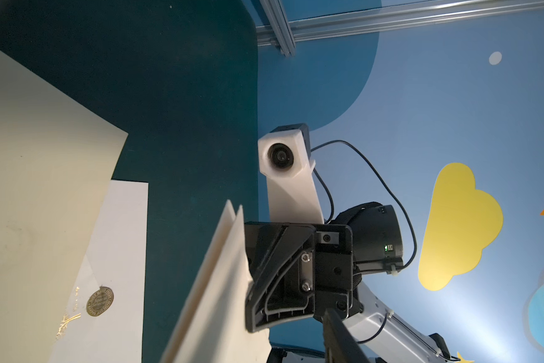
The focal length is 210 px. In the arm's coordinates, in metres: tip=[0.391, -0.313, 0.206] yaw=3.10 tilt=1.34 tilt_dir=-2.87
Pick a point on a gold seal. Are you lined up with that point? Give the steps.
Gold seal: at (101, 300)
Where the gripper would land, going straight down: (1, 263)
Gap right in the picture ≈ 0.057 m
Gap up in the picture ≈ -0.065 m
Picture right, in the arm's axes = (cos(yaw), sin(yaw)) = (cos(3.10), sin(3.10)) = (-0.999, 0.042)
Picture up, in the arm's axes = (-sin(yaw), cos(yaw)) = (-0.042, -0.999)
Move = gap right · picture right + gap up · picture up = 0.057 · (-0.999, 0.042) + (-0.065) · (-0.042, -0.999) = (-0.054, 0.067) m
New position = tip + move = (0.391, -0.313) + (-0.054, 0.067) = (0.337, -0.246) m
Distance to move = √((-0.054)² + 0.067²) = 0.086 m
Lined up (within 0.02 m)? 0.086 ≥ 0.02, so no
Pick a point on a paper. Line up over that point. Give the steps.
Paper: at (49, 149)
Where the gripper would land, going straight down: (1, 263)
Gap right in the picture ≈ 0.035 m
Gap up in the picture ≈ 0.071 m
Picture right, in the arm's axes = (cos(yaw), sin(yaw)) = (cos(3.10), sin(3.10)) = (-0.999, 0.042)
Picture up, in the arm's axes = (-sin(yaw), cos(yaw)) = (-0.042, -0.999)
Move = gap right · picture right + gap up · picture up = 0.035 · (-0.999, 0.042) + 0.071 · (-0.042, -0.999) = (-0.038, -0.069) m
New position = tip + move = (0.391, -0.313) + (-0.038, -0.069) = (0.353, -0.382) m
Distance to move = √((-0.038)² + (-0.069)²) = 0.079 m
Lined up already (within 0.02 m)? 0.079 ≥ 0.02, so no
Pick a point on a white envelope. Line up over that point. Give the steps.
White envelope: at (103, 339)
Where the gripper would land, going straight down: (1, 263)
Gap right in the picture ≈ 0.054 m
Gap up in the picture ≈ -0.104 m
Picture right, in the arm's axes = (cos(yaw), sin(yaw)) = (cos(3.10), sin(3.10)) = (-0.999, 0.042)
Picture up, in the arm's axes = (-sin(yaw), cos(yaw)) = (-0.042, -0.999)
Move = gap right · picture right + gap up · picture up = 0.054 · (-0.999, 0.042) + (-0.104) · (-0.042, -0.999) = (-0.050, 0.106) m
New position = tip + move = (0.391, -0.313) + (-0.050, 0.106) = (0.341, -0.207) m
Distance to move = √((-0.050)² + 0.106²) = 0.117 m
Lined up already (within 0.02 m)? 0.117 ≥ 0.02, so no
